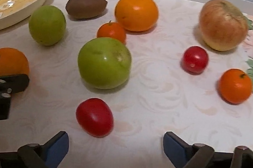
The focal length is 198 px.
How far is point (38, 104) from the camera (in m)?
0.20
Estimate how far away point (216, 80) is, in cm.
21.0
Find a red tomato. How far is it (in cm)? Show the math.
Location: (95, 116)
Edge pixels: (86, 100), (104, 136)
Size in pixels = sqrt((104 - 86)**2 + (136 - 100)**2) = 40 px
Physical size ~ 3.6 cm
Distance from the camera = focal length * physical size / size in pixels = 198 * 3.6 / 40 = 17.8 cm
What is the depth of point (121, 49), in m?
0.19
